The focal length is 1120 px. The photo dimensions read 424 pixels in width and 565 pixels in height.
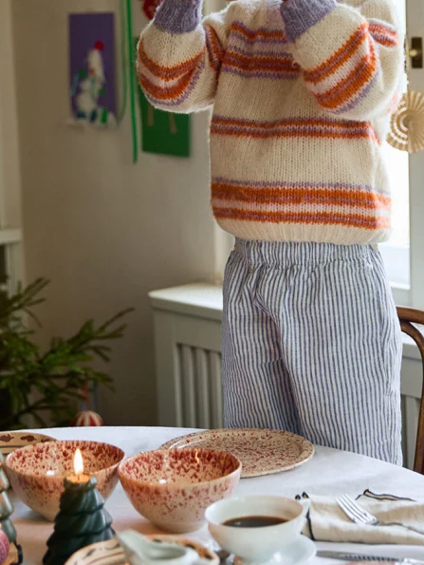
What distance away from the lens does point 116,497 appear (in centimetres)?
132

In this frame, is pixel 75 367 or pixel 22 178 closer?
pixel 75 367

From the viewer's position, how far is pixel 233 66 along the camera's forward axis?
161 cm

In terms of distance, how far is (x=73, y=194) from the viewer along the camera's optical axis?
10.0 feet

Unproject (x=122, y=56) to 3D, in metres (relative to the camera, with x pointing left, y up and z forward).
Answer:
(0.22, 0.56, 2.79)

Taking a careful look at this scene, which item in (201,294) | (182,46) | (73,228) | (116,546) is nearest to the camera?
(116,546)

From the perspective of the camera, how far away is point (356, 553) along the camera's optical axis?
1.13m

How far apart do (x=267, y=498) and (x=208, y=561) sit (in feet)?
0.76

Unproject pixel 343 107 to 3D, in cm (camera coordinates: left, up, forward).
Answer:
(-17, 23, 145)

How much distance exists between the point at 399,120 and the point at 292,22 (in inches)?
29.9

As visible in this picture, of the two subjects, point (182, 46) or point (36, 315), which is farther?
point (36, 315)

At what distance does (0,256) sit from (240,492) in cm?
207

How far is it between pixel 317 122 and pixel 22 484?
641 millimetres

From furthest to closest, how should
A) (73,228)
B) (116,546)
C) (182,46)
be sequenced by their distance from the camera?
1. (73,228)
2. (182,46)
3. (116,546)

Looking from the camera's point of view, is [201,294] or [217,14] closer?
[217,14]

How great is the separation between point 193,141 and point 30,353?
2.08ft

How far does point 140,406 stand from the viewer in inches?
115

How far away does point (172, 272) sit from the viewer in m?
2.81

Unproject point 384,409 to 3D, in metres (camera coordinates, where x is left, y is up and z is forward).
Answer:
(-0.24, -0.18, 1.57)

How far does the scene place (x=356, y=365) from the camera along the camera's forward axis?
155 cm

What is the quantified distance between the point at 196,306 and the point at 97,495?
1.41 m

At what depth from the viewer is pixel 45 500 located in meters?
1.22

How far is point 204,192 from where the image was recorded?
2.67 metres
